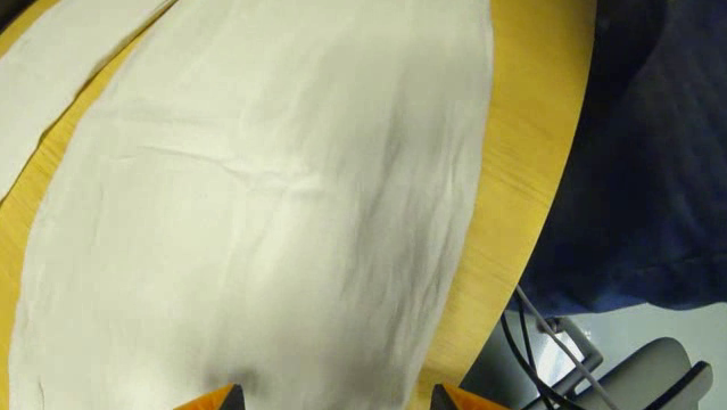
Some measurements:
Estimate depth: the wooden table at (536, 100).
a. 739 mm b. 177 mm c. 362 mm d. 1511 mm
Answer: b
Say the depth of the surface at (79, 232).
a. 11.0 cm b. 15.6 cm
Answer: b
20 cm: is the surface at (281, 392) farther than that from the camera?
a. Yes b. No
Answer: b
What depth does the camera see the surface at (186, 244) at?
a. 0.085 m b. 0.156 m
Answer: b
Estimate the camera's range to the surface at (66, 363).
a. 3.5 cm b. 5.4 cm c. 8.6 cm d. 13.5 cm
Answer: d
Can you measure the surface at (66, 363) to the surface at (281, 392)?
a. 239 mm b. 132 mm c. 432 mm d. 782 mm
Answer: b
